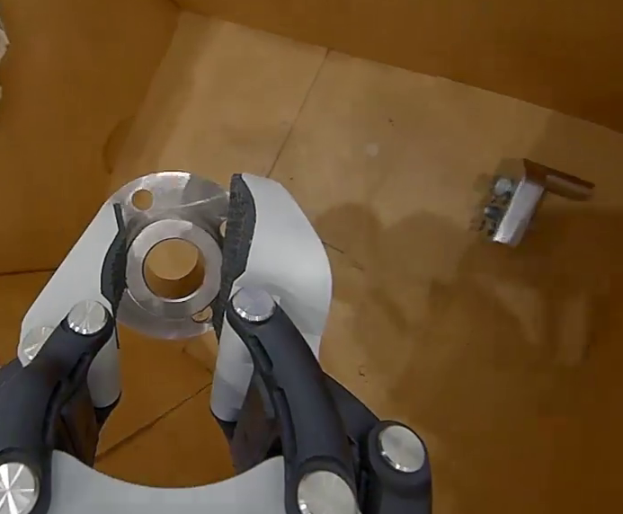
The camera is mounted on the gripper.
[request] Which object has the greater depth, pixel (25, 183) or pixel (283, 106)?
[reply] pixel (283, 106)
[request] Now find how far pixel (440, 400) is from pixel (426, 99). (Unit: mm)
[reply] 160 millimeters
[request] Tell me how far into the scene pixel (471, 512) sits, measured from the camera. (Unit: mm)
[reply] 249 millimeters
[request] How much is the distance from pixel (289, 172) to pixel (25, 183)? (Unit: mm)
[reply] 160 millimeters
